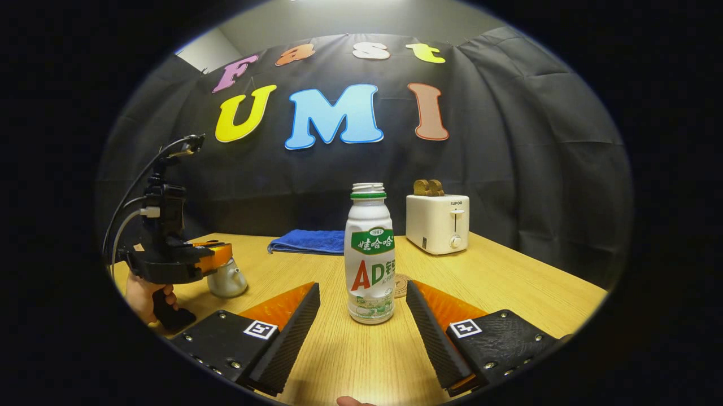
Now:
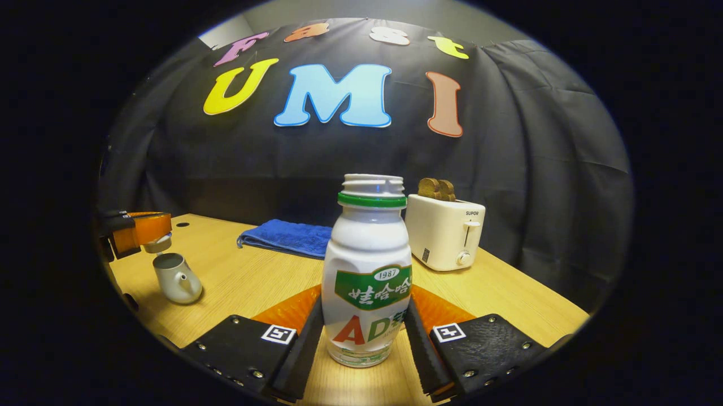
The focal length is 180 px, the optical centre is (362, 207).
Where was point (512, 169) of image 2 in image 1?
[499, 161]
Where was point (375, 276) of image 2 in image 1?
[370, 232]
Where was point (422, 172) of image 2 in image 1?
[417, 175]
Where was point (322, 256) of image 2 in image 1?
[340, 252]
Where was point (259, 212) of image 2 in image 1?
[281, 225]
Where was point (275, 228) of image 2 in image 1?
[298, 235]
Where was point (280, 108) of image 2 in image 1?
[288, 133]
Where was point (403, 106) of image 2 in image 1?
[392, 120]
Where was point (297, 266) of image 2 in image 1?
[321, 261]
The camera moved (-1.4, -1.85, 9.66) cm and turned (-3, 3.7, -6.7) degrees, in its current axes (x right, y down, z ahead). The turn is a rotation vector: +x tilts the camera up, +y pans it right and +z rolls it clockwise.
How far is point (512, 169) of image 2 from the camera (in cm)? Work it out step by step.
Same point in image 1: (499, 161)
Lens distortion: too large to triangulate
Depth by eye: about 48.5 cm
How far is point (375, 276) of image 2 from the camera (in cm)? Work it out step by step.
Same point in image 1: (370, 232)
Lens distortion: too large to triangulate
Depth by eye: about 8.0 cm
